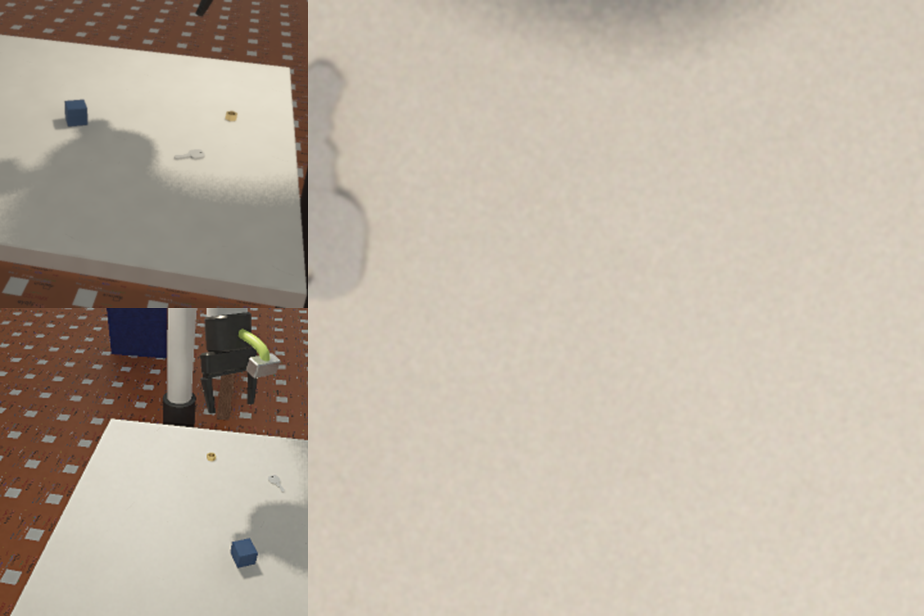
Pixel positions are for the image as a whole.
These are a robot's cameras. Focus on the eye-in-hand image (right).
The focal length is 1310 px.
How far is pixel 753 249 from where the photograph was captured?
0.291 meters

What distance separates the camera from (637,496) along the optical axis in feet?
0.990

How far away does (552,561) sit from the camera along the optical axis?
306 mm

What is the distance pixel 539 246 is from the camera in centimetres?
29.8

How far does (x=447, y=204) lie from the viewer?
299 mm

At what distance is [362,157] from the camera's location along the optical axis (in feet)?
0.986

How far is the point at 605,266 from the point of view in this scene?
296 millimetres

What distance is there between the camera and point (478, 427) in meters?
0.305
